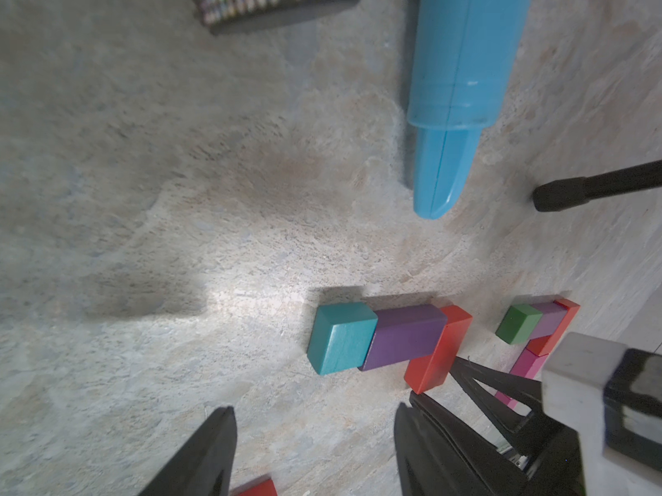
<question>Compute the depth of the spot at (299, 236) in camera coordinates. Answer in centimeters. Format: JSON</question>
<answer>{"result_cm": 11.6}</answer>
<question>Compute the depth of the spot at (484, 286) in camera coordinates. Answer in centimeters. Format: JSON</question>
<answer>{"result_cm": 21.3}</answer>
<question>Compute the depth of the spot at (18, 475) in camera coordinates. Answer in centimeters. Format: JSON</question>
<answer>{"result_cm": 9.5}</answer>
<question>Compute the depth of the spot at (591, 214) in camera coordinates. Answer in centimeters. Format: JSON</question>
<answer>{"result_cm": 25.3}</answer>
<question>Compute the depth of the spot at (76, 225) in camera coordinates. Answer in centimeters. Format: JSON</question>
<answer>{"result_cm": 7.7}</answer>
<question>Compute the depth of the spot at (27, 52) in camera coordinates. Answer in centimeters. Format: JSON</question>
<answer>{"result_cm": 6.1}</answer>
